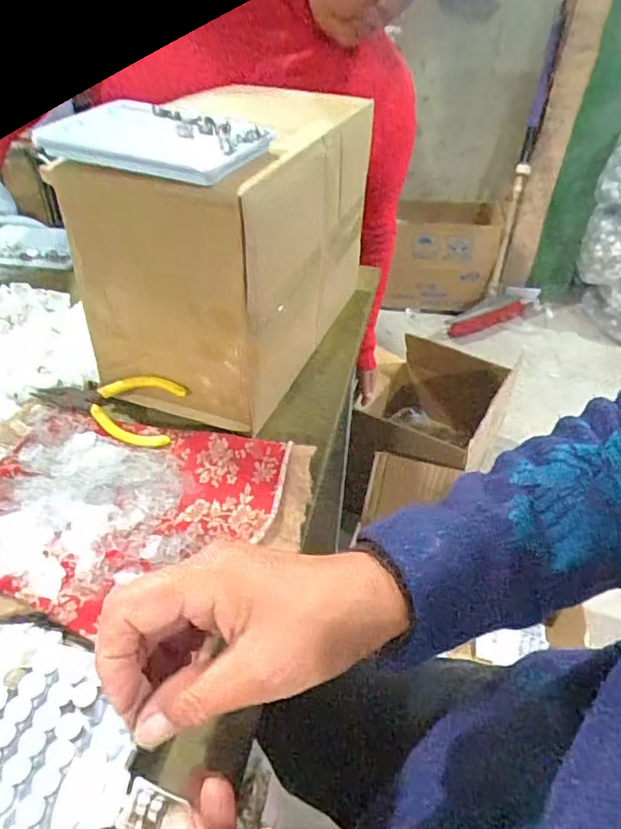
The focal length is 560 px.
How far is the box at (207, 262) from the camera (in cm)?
46.0
